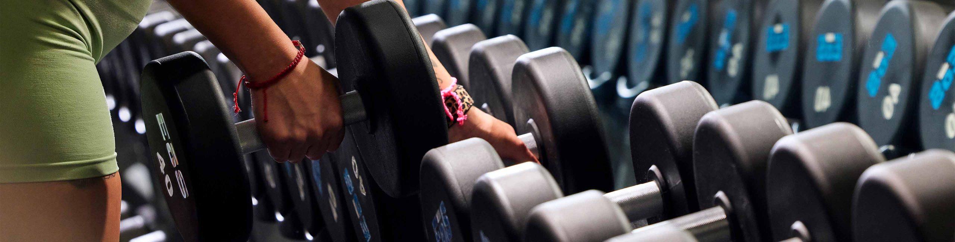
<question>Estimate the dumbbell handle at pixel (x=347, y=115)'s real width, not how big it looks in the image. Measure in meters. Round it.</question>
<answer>Approximately 0.03 m.</answer>
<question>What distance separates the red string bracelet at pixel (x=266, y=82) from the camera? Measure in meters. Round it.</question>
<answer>The depth is 1.04 m.</answer>
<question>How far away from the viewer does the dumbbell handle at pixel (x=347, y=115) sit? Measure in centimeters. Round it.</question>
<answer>I'd estimate 107 cm.</answer>
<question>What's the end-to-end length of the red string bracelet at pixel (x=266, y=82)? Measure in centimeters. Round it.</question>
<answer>It's 8 cm long.</answer>
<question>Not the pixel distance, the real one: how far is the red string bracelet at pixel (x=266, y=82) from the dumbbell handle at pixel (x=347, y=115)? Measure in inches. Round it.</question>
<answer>Roughly 3 in.</answer>
